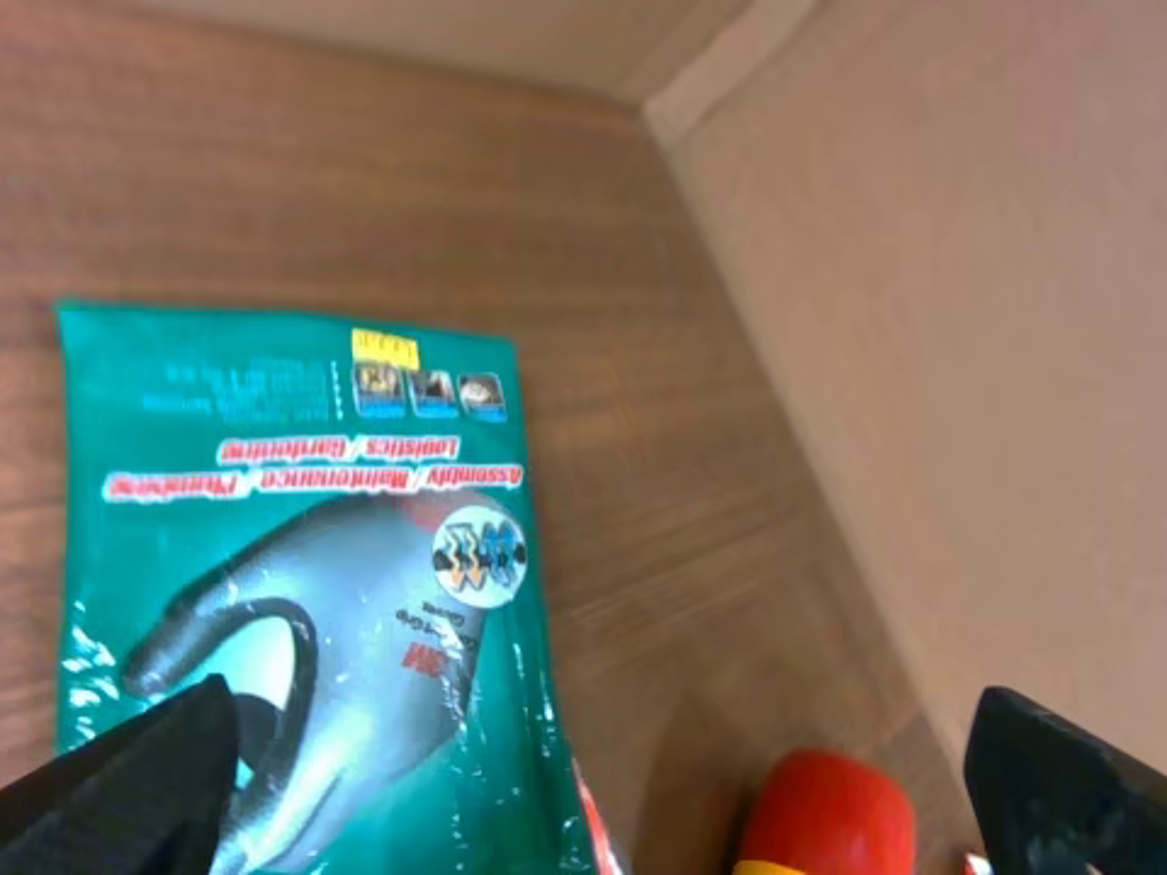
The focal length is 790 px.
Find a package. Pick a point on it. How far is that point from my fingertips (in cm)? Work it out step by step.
Where the fingertips would meet: at (600, 724), depth ≈ 9.5 cm
Package: at (305, 548), depth ≈ 23.3 cm
Ahead = object depth − fingertip depth = 23.3 − 9.5 = 13.8 cm
Right of the fingertips ≈ -8.8 cm
Down from the fingertips ≈ -0.1 cm
Distance = √(ahead² + right² + down²) = √(13.8² + (-8.8)² + (-0.1)²) = 16.4 cm
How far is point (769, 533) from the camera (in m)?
0.422
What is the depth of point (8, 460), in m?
0.213
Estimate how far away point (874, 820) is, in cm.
28.9
